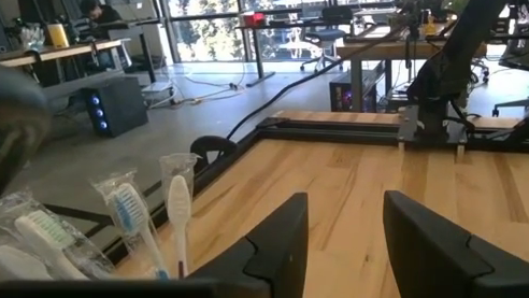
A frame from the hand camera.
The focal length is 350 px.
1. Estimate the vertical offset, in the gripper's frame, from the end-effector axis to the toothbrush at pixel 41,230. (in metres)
0.068 m down
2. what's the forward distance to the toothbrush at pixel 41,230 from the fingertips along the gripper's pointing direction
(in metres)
0.079 m
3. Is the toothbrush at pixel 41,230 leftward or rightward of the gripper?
left
